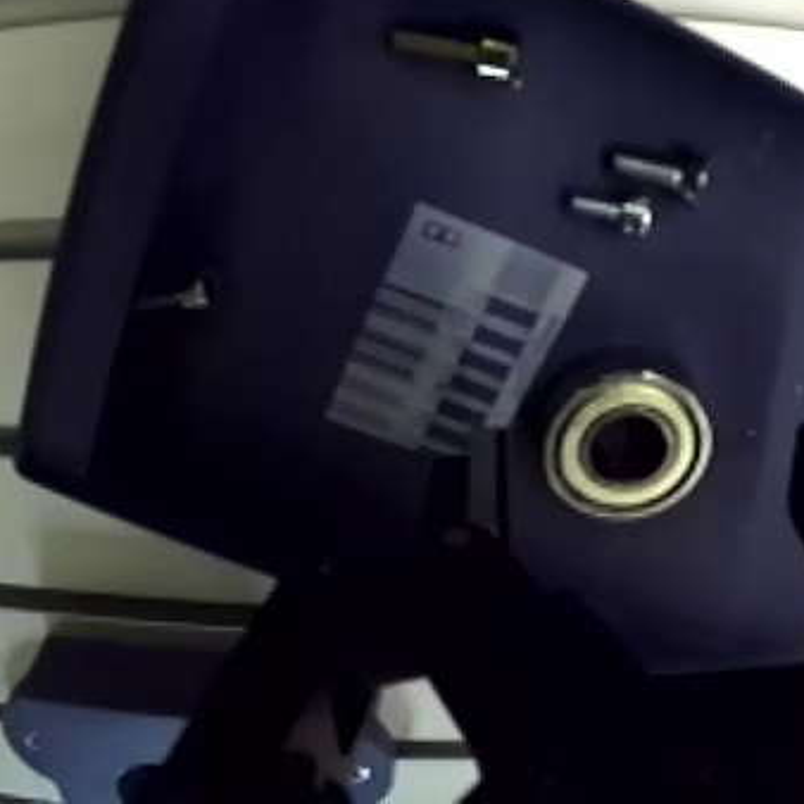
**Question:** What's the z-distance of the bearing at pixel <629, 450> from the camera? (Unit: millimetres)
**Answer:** The z-distance from the camera to the bearing at pixel <629, 450> is 185 mm.

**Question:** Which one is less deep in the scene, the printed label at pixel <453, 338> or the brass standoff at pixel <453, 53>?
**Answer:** Weighing the printed label at pixel <453, 338> against the brass standoff at pixel <453, 53> for camera distance, the nearer is the brass standoff.

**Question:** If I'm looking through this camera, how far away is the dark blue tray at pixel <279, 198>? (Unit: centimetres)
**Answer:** Along the camera's viewing axis, the dark blue tray at pixel <279, 198> is 16.7 cm out.

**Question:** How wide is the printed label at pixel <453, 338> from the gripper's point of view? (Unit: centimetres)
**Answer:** The printed label at pixel <453, 338> has a width of 3.6 cm.

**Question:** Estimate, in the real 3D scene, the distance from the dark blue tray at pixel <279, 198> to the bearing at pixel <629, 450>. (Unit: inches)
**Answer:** Going straight from the dark blue tray at pixel <279, 198> to the bearing at pixel <629, 450> covers 3.4 in.

